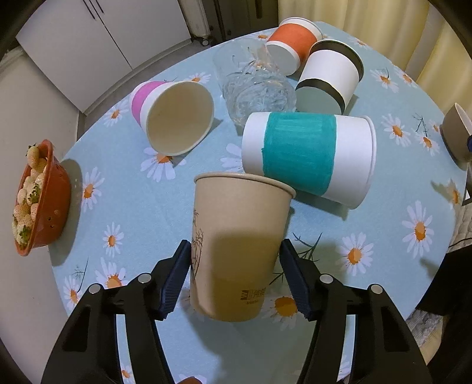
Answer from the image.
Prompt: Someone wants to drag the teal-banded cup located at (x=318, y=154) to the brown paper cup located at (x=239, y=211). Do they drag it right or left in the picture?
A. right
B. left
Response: B.

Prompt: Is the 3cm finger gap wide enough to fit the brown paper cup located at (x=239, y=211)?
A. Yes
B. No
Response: B.

